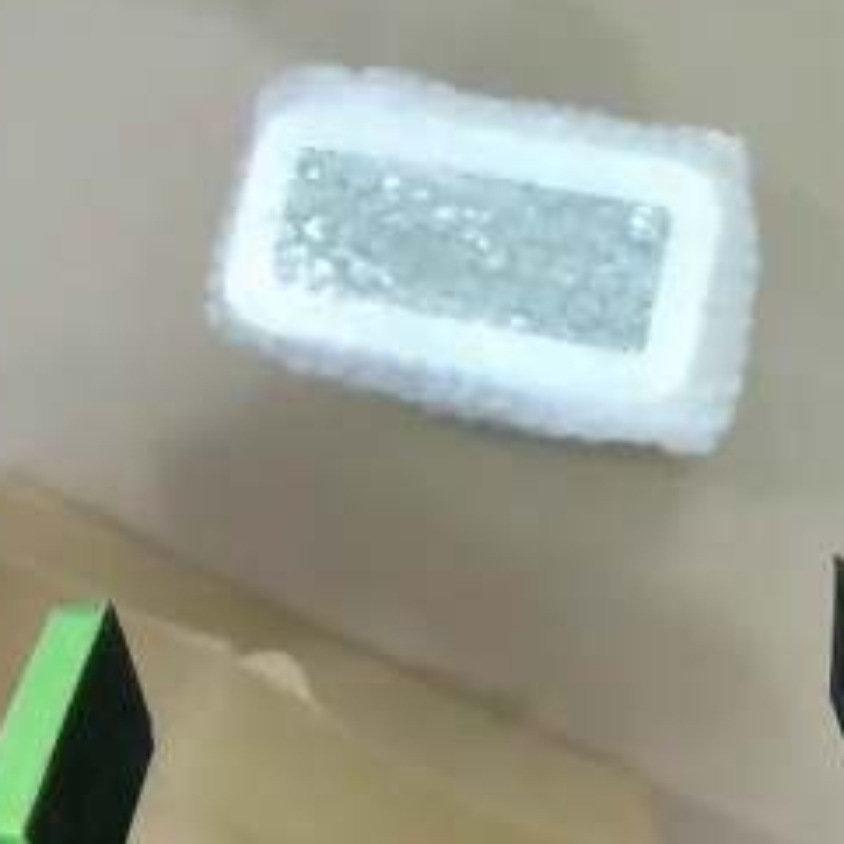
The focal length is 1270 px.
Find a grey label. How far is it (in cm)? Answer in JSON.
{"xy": [481, 239], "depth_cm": 34.8}
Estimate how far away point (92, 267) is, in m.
0.416
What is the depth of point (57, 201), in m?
0.418
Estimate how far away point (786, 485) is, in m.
0.401
